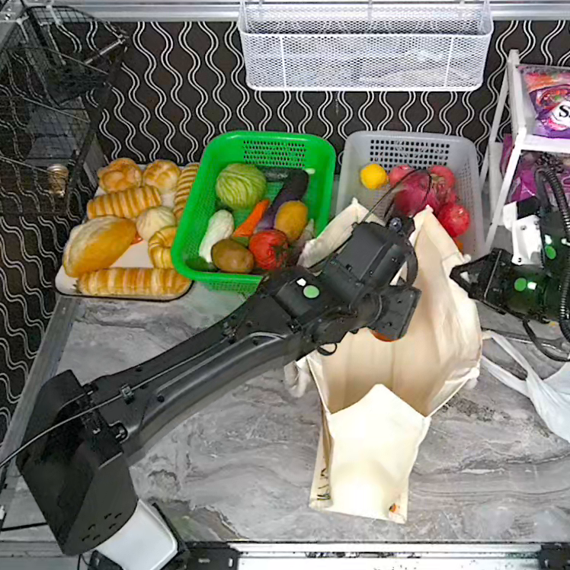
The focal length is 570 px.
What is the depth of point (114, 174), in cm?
117.4
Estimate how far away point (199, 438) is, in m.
0.884
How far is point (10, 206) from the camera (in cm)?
94.5
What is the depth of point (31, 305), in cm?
99.8
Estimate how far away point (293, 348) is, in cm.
53.2
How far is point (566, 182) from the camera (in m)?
0.911
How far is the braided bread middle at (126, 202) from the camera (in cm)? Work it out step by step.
Edges: (89, 208), (162, 196)
Actual size ~ 14.1 cm
Size in the image = sqrt((162 - 89)**2 + (208 - 196)**2) = 74 px
Depth = focal length * actual size / size in the image = 570 * 14.1 / 74 = 108.6 cm
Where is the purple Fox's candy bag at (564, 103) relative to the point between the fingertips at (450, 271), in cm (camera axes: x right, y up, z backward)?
16.9, 23.6, -4.6
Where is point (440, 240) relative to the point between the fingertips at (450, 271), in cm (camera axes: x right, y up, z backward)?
-1.0, 4.2, -2.7
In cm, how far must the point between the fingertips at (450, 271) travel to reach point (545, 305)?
16.3
